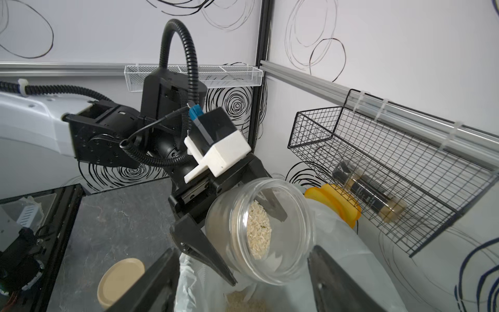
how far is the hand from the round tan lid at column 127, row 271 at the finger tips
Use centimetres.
That's about 39.2 cm.

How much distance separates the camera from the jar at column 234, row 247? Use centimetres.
It's about 13.1 cm away.

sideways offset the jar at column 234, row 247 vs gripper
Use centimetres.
From here, 0.8 cm to the left.

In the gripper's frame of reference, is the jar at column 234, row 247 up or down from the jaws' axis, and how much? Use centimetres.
Move the gripper 2.9 cm down.

